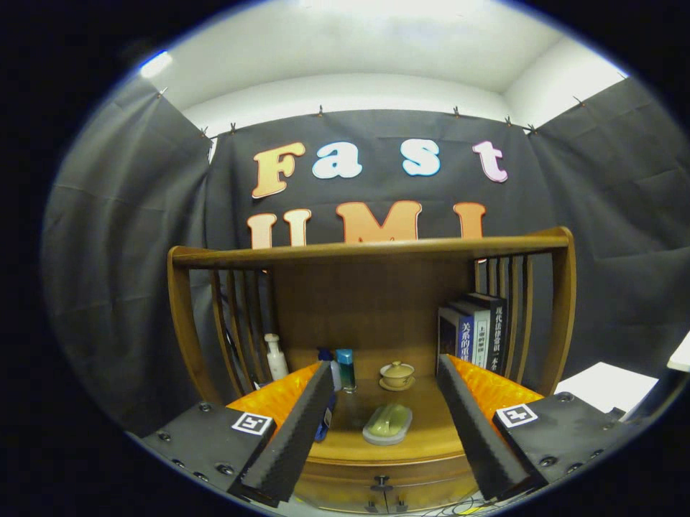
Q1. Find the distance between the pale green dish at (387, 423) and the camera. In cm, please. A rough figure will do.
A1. Around 31 cm

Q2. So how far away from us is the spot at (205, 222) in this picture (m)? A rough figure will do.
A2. Around 1.08 m

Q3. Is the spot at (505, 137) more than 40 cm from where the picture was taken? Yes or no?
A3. Yes

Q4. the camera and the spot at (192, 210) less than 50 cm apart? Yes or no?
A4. No

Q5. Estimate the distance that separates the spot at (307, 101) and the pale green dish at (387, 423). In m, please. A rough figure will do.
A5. Around 1.79 m

